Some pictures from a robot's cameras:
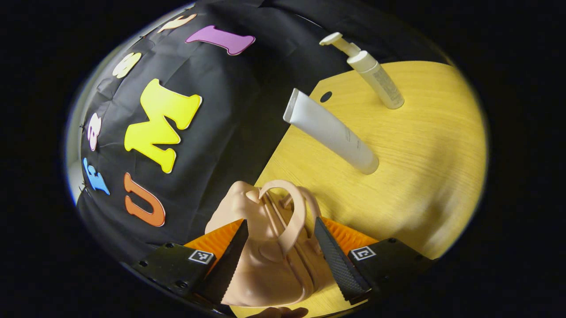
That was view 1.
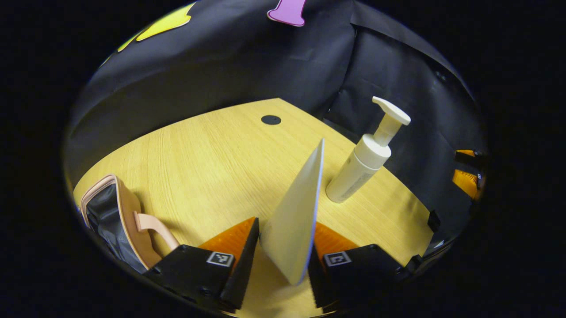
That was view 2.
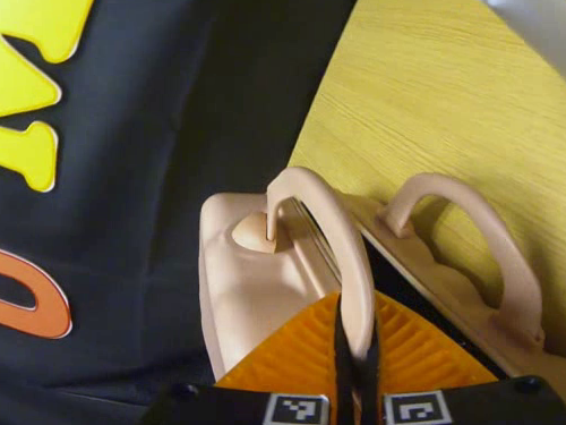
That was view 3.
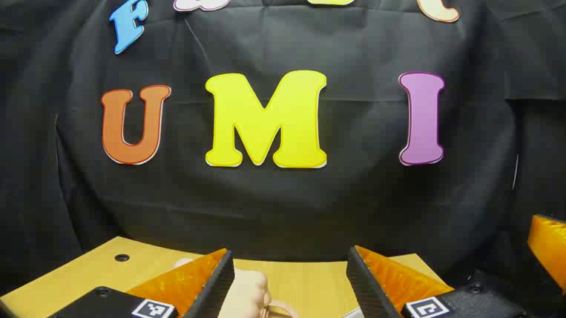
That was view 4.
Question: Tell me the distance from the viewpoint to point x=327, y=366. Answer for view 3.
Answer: 99 millimeters

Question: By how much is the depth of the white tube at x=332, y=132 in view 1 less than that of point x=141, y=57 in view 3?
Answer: 200 millimeters

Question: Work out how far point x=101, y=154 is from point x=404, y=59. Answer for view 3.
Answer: 344 millimeters

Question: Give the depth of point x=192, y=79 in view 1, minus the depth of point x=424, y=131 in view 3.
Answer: 39 millimeters

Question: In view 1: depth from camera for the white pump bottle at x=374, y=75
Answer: 126 millimeters

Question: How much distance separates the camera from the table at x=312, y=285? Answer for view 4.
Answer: 475 millimeters

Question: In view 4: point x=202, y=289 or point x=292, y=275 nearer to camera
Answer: Point x=202, y=289

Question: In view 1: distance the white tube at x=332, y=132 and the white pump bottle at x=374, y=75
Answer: 132 millimeters

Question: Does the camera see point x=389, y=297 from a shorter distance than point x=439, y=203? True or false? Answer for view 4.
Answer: True

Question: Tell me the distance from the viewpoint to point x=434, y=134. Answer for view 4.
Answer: 531 millimeters

